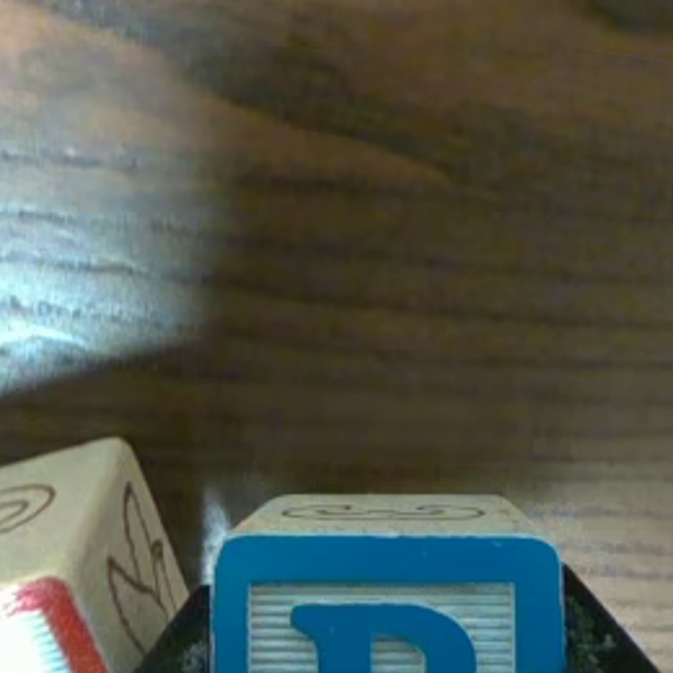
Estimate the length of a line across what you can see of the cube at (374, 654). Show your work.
Physical size ≈ 3.1 cm
Endpoints: (213, 654), (562, 654)
Size in the image = 562 - 213 = 349 px
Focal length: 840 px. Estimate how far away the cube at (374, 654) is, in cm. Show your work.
Depth = focal length · physical size / size in the image = 840 · 3.1 / 349 = 7.5 cm
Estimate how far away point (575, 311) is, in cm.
10.4
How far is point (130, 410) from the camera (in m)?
0.103
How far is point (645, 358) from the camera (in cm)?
10.7
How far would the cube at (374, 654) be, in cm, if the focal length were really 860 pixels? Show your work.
Depth = focal length · physical size / size in the image = 860 · 3.1 / 349 = 7.6 cm
